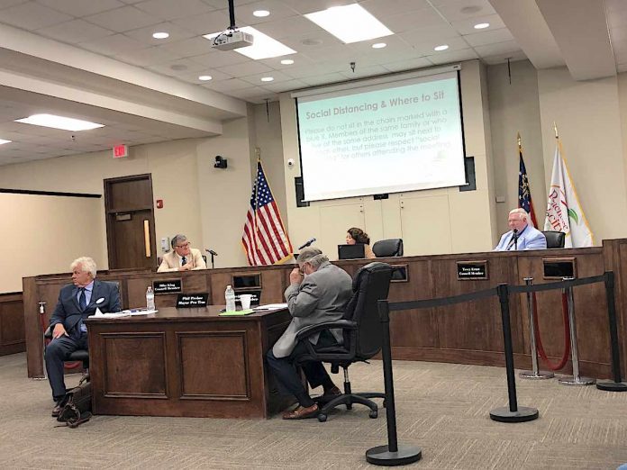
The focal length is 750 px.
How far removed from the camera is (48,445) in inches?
187

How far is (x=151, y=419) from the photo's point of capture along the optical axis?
17.4ft

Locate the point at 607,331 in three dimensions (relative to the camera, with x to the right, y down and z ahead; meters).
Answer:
(2.18, 0.72, 5.55)

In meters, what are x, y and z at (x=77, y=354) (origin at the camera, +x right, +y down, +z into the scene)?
(-1.79, 0.91, 5.71)

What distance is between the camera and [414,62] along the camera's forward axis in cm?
959

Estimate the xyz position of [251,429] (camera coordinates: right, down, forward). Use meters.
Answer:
(-0.39, 1.24, 4.77)

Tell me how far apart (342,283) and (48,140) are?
317 inches

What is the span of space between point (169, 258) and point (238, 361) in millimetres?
3913

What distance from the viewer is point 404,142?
10062 mm

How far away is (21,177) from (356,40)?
25.3ft

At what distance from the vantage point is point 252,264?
11.0 meters

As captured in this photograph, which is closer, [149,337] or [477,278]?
[149,337]

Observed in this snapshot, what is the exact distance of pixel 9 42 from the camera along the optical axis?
279 inches

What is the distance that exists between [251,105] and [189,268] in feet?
12.3

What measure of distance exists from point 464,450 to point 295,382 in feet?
4.40

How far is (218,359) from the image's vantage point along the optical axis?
5.15 m

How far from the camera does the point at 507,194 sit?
9984 mm

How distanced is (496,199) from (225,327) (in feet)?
19.2

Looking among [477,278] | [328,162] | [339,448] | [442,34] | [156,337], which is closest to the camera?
[339,448]

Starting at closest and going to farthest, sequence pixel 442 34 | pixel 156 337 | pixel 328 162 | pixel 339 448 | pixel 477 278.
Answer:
1. pixel 339 448
2. pixel 156 337
3. pixel 477 278
4. pixel 442 34
5. pixel 328 162

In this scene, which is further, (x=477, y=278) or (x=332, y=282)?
(x=477, y=278)

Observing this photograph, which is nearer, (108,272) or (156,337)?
(156,337)

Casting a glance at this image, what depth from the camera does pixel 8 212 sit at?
11.1 meters
